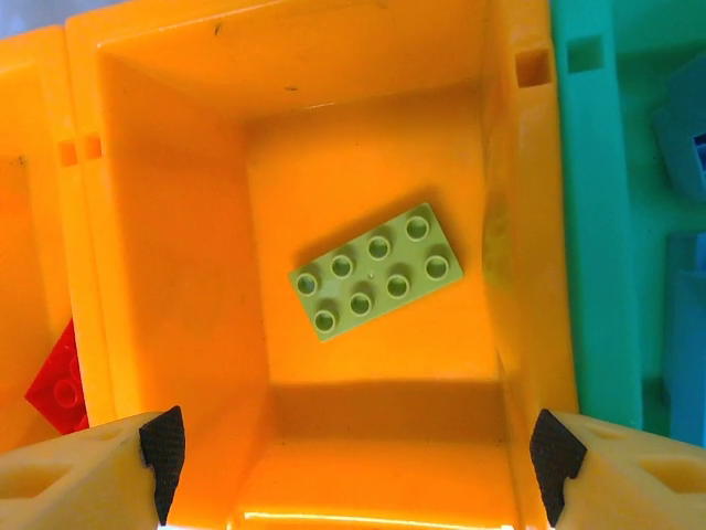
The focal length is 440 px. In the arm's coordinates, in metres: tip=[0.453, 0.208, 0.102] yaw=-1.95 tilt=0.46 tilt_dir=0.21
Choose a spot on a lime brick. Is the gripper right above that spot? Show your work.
Lime brick: pixel (375, 271)
Where the gripper would land: (411, 342)
Error right in the image ≈ -0.014 m
Error up in the image ≈ 0.029 m
Image right, in the arm's axes = (cos(yaw), sin(yaw)) = (cos(-1.95), sin(-1.95)) = (-0.370, -0.929)
Image up, in the arm's axes = (-sin(yaw), cos(yaw)) = (0.929, -0.370)
Move = error right × image right + error up × image up = -0.014 × (-0.370, -0.929) + 0.029 × (0.929, -0.370) = (0.032, 0.002) m
Target = tip + move = (0.453, 0.208) + (0.032, 0.002) = (0.485, 0.210) m
Distance to move = √(0.032² + 0.002²) = 0.032 m
Lined up (within 0.02 m)? 0.032 ≥ 0.02, so no
